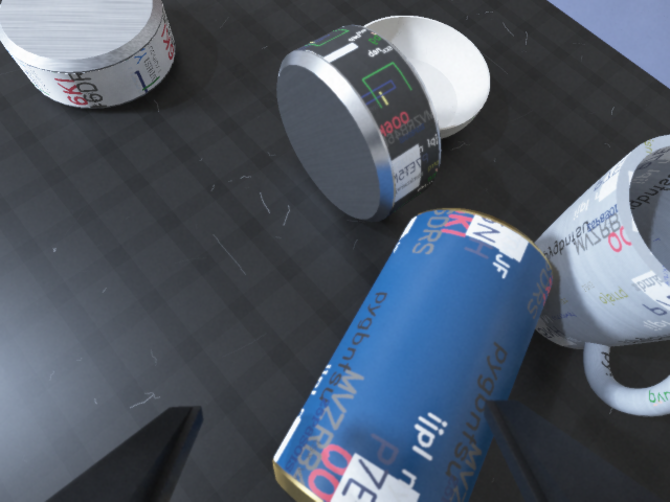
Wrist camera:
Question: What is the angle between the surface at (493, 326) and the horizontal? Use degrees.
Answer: 18

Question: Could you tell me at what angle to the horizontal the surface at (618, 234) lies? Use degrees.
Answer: 89

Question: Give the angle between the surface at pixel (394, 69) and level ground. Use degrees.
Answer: 10

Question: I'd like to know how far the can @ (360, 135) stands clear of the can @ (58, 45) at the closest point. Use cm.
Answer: 8

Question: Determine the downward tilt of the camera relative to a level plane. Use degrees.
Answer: 67

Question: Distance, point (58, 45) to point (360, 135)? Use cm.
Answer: 17

